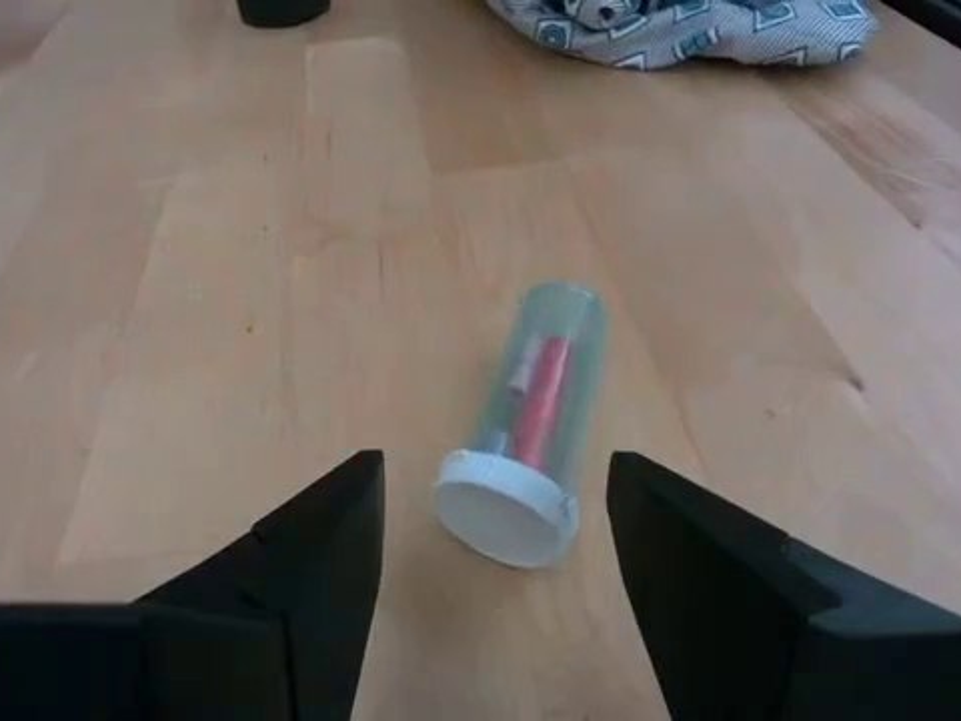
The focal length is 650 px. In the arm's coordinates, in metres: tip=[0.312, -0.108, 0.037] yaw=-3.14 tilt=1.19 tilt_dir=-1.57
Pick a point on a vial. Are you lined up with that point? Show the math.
Vial: pixel (509, 477)
Going straight down, the gripper lands at: (487, 519)
Offset right in the image: about 0.003 m
Offset up in the image: about 0.005 m
Image right, in the arm's axes = (cos(yaw), sin(yaw)) = (cos(-3.14), sin(-3.14)) = (-1.000, -0.002)
Image up, in the arm's axes = (-sin(yaw), cos(yaw)) = (0.002, -1.000)
Move = offset right * image right + offset up * image up = 0.003 * (-1.000, -0.002) + 0.005 * (0.002, -1.000) = (-0.003, -0.005) m
Goal = tip + move = (0.312, -0.108) + (-0.003, -0.005) = (0.309, -0.113) m
Distance to move = sqrt((-0.003)^2 + (-0.005)^2) = 0.006 m
Lined up (within 0.02 m)? 0.006 < 0.02, so yes
